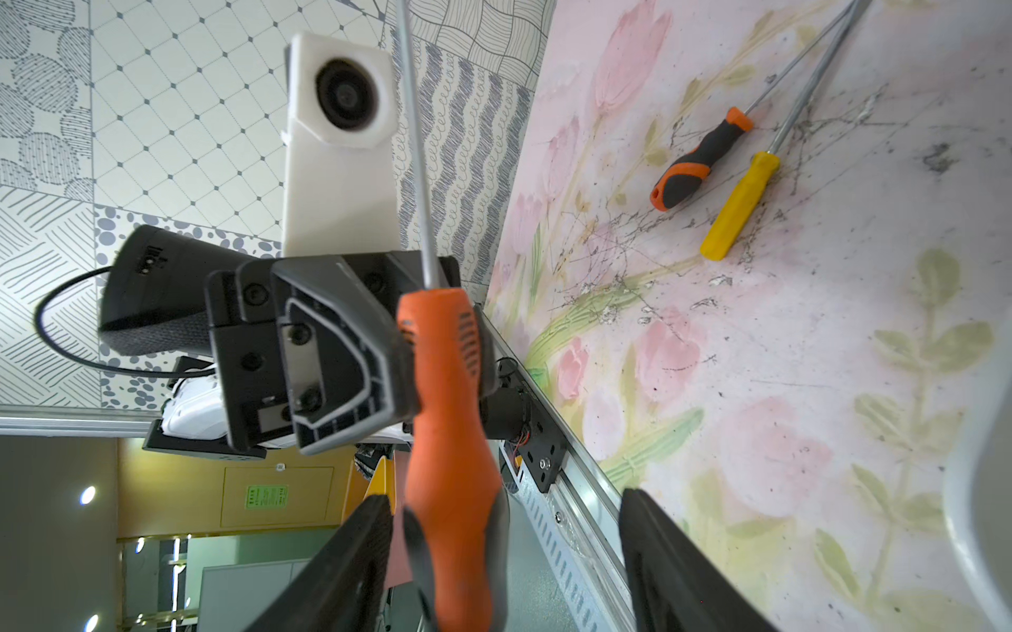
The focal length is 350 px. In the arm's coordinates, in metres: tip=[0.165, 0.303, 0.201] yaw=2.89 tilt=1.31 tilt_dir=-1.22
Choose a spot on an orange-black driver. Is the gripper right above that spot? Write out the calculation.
Orange-black driver: pixel (695, 165)
Where the gripper would land: (870, 508)
Error right in the image ≈ -0.015 m
Error up in the image ≈ 0.212 m
Image right, in the arm's axes = (cos(yaw), sin(yaw)) = (cos(2.89), sin(2.89)) = (-0.969, 0.249)
Image up, in the arm's axes = (-sin(yaw), cos(yaw)) = (-0.249, -0.969)
Move = error right * image right + error up * image up = -0.015 * (-0.969, 0.249) + 0.212 * (-0.249, -0.969) = (-0.038, -0.209) m
Target = tip + move = (0.165, 0.303) + (-0.038, -0.209) = (0.127, 0.094) m
Length of the move = sqrt((-0.038)^2 + (-0.209)^2) = 0.212 m
Lined up (within 0.02 m)? 0.212 >= 0.02, so no
